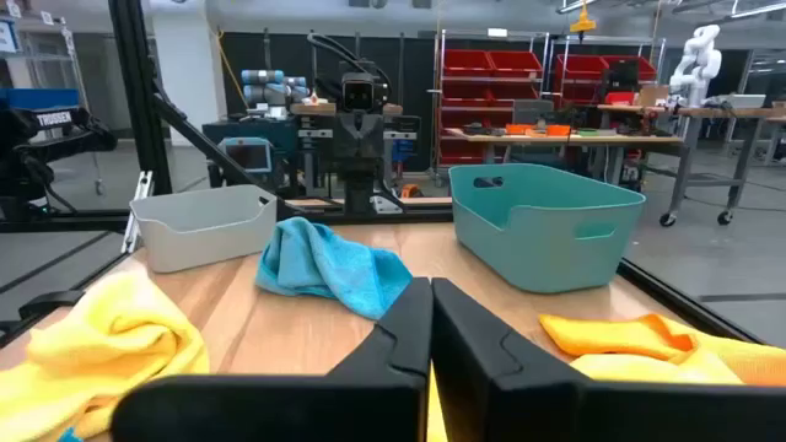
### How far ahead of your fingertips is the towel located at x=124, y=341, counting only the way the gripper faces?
Around 16.8cm forward.

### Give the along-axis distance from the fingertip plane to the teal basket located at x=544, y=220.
I'd say 32.8cm.

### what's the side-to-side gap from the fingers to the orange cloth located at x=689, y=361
Just about 18.6cm to the right.

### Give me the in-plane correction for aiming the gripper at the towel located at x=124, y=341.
Needs 22.9cm to the left and 14.5cm down to point at the towel located at x=124, y=341.

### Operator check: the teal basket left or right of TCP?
For the teal basket, it's right.

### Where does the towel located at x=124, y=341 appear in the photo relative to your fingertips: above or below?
The towel located at x=124, y=341 appears below the fingertips in the photo.

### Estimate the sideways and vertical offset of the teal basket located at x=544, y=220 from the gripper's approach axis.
To line the gripper up with the teal basket located at x=544, y=220 in its own frame, it should move 15.7cm to the right and 9.9cm down.

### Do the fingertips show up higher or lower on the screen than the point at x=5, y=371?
In the photo, the fingertips appear higher than the point at x=5, y=371.

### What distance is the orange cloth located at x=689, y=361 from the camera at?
About 26.5cm from the camera.

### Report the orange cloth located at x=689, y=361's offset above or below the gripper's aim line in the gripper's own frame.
Move 12.4cm down.

